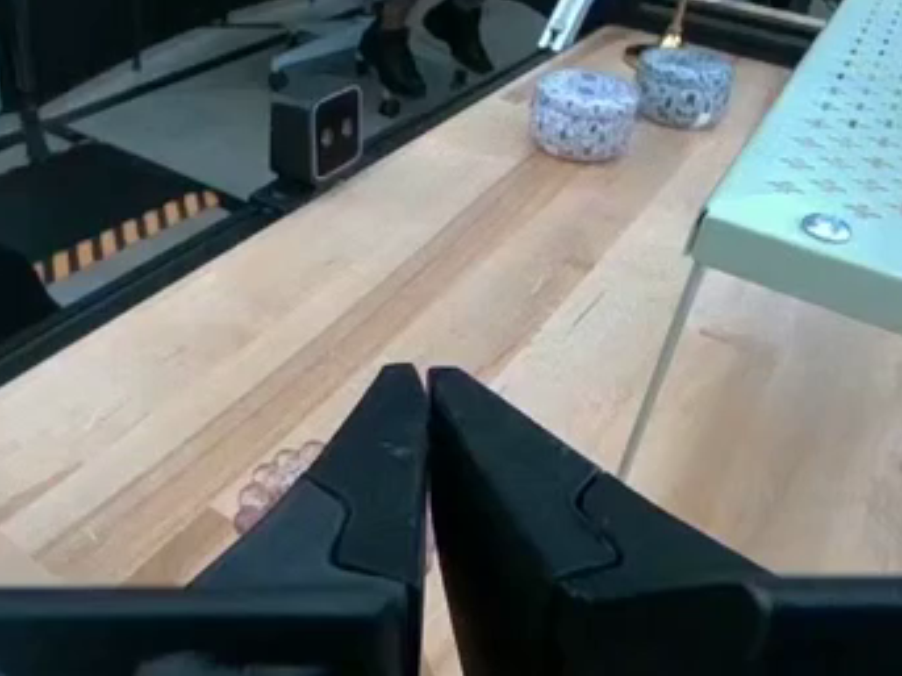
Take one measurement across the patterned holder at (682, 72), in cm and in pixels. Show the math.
True size ≈ 5.3 cm
Edges: (685, 48), (685, 127)
Size in the image = 127 - 48 = 79 px
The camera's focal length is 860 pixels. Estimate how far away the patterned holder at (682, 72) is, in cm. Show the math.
Distance = focal length × true size / size in the image = 860 × 5.3 / 79 = 57.7 cm
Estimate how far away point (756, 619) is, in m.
0.04
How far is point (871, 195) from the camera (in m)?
0.18
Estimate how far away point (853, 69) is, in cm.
25.4
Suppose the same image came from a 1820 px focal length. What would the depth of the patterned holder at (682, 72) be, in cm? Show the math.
Distance = focal length × true size / size in the image = 1820 × 5.3 / 79 = 122.1 cm
